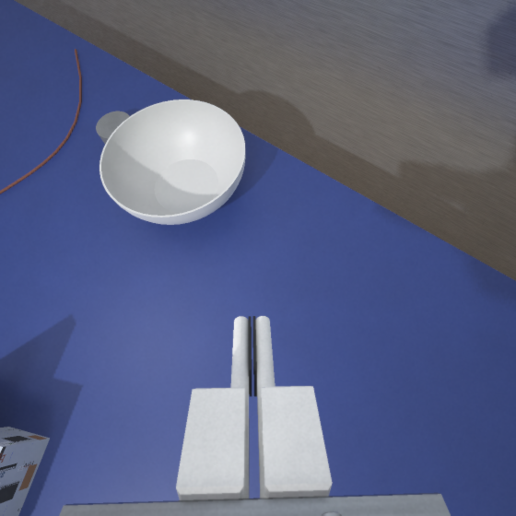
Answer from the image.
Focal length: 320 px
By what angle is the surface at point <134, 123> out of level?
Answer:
82°
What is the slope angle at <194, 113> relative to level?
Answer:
74°
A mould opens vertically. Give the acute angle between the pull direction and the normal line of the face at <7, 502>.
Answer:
90°
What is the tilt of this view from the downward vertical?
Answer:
23°
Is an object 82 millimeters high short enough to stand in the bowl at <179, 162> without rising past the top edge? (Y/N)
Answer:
N
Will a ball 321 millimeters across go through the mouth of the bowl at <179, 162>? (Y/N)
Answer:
N
